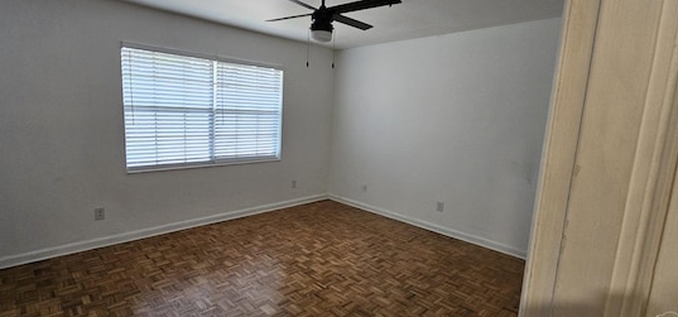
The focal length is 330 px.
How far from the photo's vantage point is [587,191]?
352mm

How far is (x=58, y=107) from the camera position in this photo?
109 inches

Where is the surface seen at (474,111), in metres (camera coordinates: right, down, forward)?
(1.49, -0.52, 3.81)

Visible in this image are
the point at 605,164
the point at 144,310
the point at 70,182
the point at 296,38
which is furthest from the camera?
the point at 296,38

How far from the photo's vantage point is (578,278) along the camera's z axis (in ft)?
1.20

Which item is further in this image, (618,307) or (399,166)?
(399,166)

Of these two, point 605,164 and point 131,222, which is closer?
point 605,164

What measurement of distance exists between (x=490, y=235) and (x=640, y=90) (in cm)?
382

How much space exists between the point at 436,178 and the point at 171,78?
325 cm

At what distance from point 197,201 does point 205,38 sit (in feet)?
6.11

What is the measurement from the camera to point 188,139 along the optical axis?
12.1 ft

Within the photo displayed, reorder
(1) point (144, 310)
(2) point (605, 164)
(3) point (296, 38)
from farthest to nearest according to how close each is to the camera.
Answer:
(3) point (296, 38), (1) point (144, 310), (2) point (605, 164)

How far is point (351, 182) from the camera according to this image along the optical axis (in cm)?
510

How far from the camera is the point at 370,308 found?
2.42 m

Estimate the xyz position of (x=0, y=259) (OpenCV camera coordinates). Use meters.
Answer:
(-2.80, 0.83, 2.55)

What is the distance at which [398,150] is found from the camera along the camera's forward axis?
178 inches

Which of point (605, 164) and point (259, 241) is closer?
point (605, 164)

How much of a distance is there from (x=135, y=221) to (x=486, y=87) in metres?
3.98

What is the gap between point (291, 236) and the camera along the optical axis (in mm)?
3686

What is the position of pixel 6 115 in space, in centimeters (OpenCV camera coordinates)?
(-268, -35, 252)

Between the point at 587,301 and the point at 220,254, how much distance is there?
3205 mm

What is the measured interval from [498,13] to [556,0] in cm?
47

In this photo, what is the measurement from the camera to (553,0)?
9.08 ft
